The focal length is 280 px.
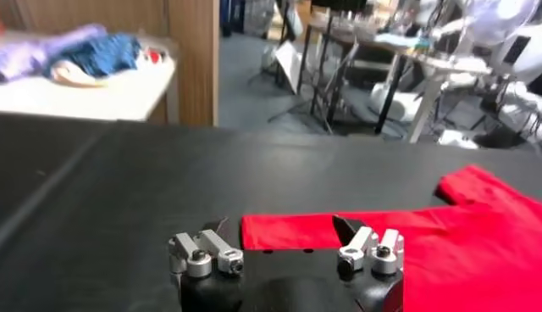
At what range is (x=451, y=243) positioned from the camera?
1.063ft

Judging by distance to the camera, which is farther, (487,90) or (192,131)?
(487,90)

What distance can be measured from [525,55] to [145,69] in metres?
1.99

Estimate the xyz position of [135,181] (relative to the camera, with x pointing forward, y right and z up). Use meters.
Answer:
(0.364, -0.179, -0.032)

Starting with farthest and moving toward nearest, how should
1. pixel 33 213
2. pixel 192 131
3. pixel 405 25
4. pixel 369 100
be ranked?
1. pixel 369 100
2. pixel 405 25
3. pixel 192 131
4. pixel 33 213

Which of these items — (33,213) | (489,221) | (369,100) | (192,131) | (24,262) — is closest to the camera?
(24,262)

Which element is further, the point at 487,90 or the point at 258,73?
the point at 258,73

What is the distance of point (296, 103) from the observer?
2899 millimetres

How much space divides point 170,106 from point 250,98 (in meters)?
1.89

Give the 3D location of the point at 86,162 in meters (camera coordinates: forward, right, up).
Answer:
(0.384, -0.257, -0.007)

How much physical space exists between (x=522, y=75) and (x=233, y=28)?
5.48 m

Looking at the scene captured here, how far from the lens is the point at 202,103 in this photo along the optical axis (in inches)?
38.09

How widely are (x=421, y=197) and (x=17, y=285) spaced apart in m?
0.48

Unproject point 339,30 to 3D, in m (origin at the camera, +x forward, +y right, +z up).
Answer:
(2.312, 0.567, 1.051)

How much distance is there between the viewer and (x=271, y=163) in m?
0.44

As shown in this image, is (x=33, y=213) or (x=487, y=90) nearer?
(x=33, y=213)

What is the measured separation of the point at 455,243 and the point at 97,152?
1.616 ft

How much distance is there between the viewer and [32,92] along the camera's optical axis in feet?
1.81

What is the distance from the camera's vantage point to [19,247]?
0.862 feet

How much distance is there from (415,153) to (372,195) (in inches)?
7.75

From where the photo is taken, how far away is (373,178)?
448 millimetres

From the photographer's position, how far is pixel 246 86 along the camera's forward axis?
125.41 inches

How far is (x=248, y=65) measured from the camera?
3.92 meters
